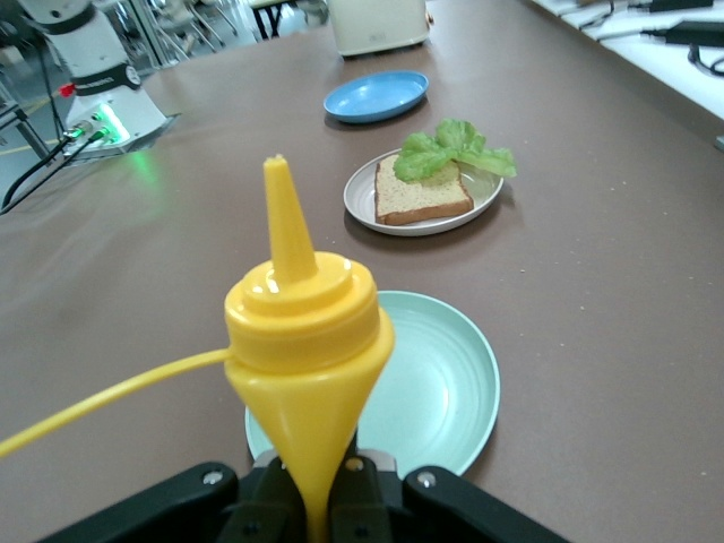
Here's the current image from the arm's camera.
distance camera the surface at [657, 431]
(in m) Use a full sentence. The distance between the lens and the surface at [657, 431] is 0.293 m.
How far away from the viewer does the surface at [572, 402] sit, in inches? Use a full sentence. From where the picture was taken, the surface at [572, 402] is about 12.6 in away.
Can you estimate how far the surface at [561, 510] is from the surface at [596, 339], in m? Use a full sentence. The distance from the surface at [596, 339] to the surface at [561, 510] is 0.144 m.
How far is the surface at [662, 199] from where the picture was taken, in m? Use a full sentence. Seen from the camera, the surface at [662, 199] lies at a depth of 0.468 m.
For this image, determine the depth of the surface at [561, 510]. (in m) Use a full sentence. From where the picture was taken, the surface at [561, 510] is about 0.269 m away.
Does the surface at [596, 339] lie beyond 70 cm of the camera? no
